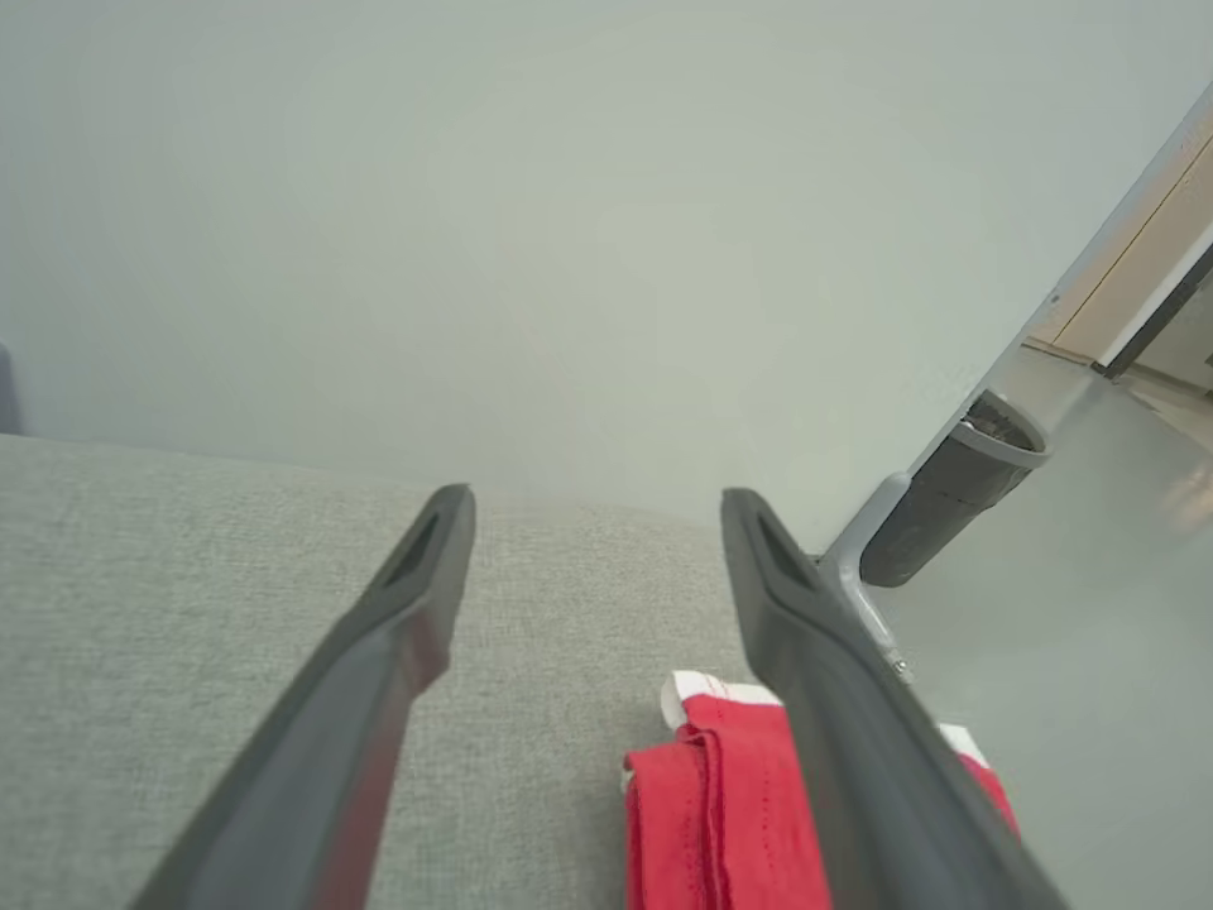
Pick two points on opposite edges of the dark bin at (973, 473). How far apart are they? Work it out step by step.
Real size ~ 34.8 cm
Opposite edges: (880, 586), (1024, 413)
Size in the image = sqrt((1024 - 880)**2 + (586 - 413)**2) = 225 px
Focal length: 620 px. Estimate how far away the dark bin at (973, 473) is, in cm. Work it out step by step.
Depth = focal length * real size / size in the image = 620 * 34.8 / 225 = 95.9 cm
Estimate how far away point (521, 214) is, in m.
0.478
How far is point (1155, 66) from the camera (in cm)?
51.0
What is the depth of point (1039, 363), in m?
2.833
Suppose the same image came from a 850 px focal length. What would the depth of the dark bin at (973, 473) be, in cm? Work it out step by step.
Depth = focal length * real size / size in the image = 850 * 34.8 / 225 = 131.5 cm
